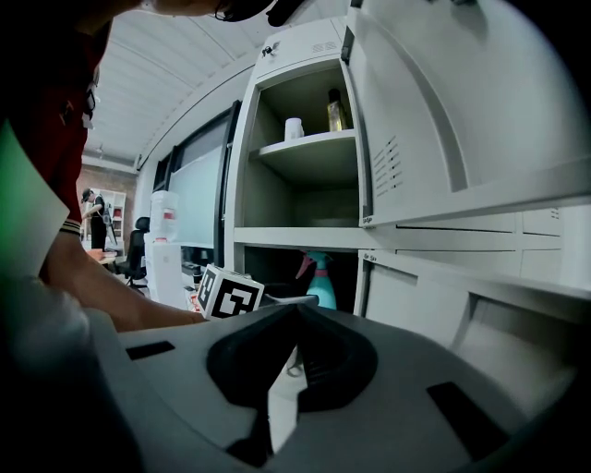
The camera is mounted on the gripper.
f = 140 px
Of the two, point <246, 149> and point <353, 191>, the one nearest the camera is point <246, 149>.
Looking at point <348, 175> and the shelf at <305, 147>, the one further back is point <348, 175>.
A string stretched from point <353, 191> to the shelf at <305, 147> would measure 360 mm.
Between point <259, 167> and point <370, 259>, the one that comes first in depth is point <370, 259>.
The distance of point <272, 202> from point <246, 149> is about 187 mm.
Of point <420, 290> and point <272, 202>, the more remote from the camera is point <272, 202>.
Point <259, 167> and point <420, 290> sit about 413 mm from each other.
